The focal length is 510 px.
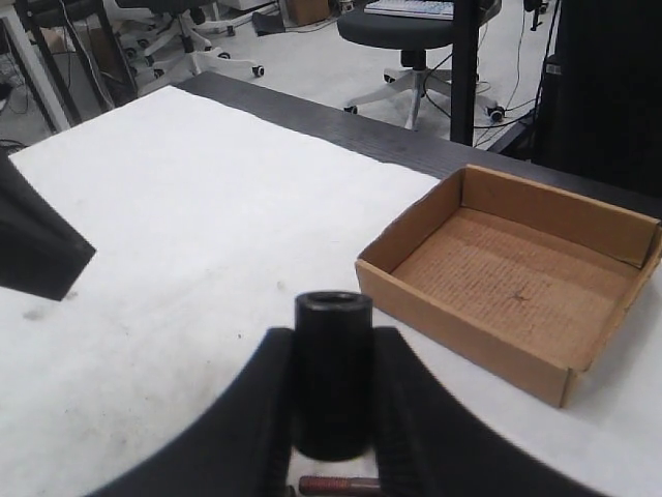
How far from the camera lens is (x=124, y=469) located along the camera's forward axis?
0.30 meters

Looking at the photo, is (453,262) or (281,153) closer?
(453,262)

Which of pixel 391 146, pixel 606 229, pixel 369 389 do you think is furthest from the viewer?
pixel 391 146

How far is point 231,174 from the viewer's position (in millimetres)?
554

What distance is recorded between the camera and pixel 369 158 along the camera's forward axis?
0.55 meters

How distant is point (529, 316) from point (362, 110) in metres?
1.93

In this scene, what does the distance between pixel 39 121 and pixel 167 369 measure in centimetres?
261.8

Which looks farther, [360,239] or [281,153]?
[281,153]

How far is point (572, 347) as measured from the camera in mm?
328

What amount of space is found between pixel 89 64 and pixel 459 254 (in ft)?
7.34

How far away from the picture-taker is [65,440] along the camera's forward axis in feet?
1.05

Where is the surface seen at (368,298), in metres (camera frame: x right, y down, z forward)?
(0.008, 0.017, 0.115)

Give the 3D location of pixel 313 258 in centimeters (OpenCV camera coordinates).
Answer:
(-1.5, 2.8, 42.8)

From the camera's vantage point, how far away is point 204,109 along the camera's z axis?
69.6 cm

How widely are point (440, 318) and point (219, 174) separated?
1.050ft

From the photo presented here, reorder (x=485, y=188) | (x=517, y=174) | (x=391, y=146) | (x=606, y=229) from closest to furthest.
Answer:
(x=606, y=229), (x=485, y=188), (x=517, y=174), (x=391, y=146)

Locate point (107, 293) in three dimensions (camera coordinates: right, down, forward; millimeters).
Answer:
(-187, 57, 424)

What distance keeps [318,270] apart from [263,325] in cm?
6.7

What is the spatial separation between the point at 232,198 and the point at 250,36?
2.94 meters

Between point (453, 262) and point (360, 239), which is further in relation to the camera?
point (360, 239)

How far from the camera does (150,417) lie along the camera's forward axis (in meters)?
0.33

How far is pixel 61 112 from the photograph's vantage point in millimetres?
1762

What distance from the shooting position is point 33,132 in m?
2.45
